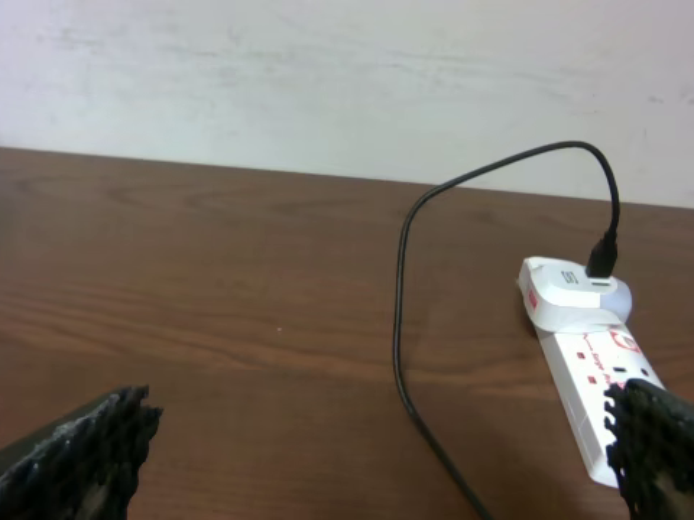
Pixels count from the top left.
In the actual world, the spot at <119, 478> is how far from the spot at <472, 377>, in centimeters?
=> 26.7 centimeters
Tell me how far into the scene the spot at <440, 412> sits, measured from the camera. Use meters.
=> 0.295 meters
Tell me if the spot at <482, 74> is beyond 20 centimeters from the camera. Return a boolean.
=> True
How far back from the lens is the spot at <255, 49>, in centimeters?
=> 54.9 centimeters
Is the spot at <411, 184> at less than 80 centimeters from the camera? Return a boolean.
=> True
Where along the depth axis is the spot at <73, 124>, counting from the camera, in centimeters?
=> 62.0 centimeters
